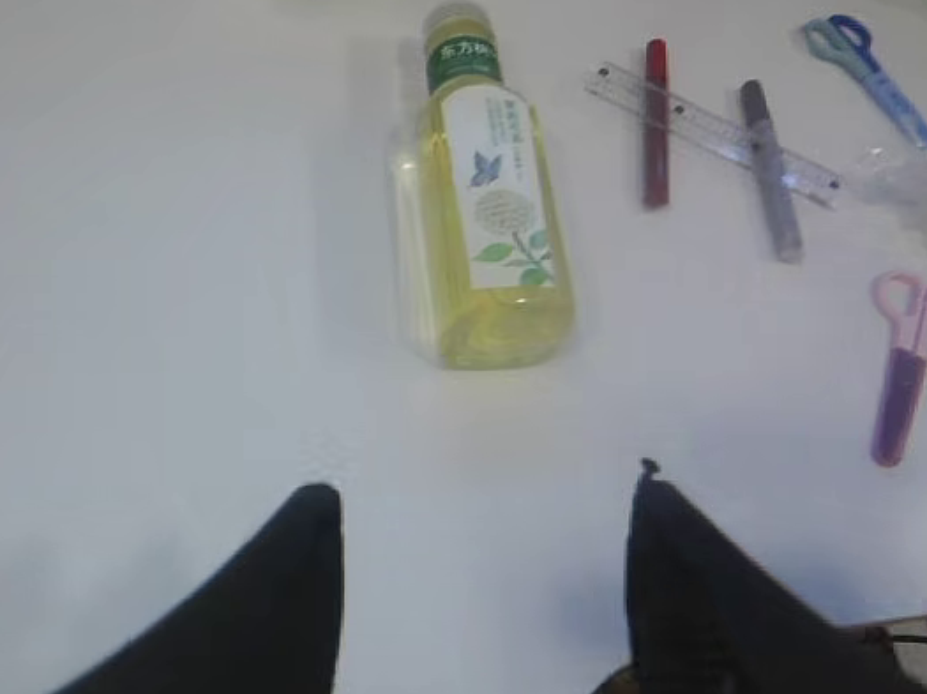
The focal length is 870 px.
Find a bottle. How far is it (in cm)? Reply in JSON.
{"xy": [502, 308], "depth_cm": 37.2}
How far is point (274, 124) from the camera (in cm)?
47.2
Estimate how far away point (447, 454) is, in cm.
39.5
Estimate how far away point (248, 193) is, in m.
0.446
